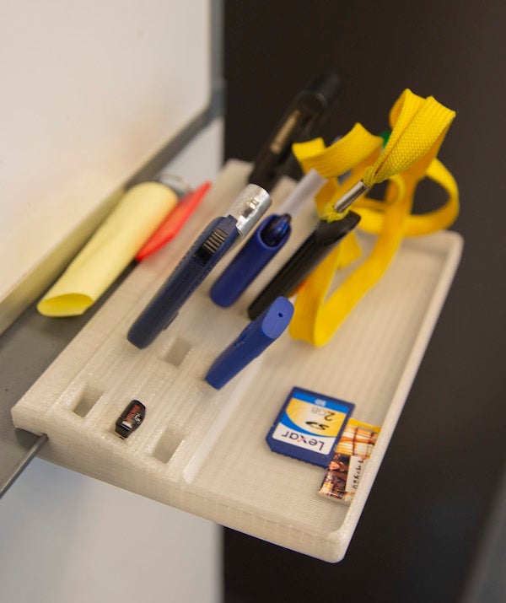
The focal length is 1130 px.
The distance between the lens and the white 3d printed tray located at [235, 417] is 441 mm.
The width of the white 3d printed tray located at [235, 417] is 130 mm.
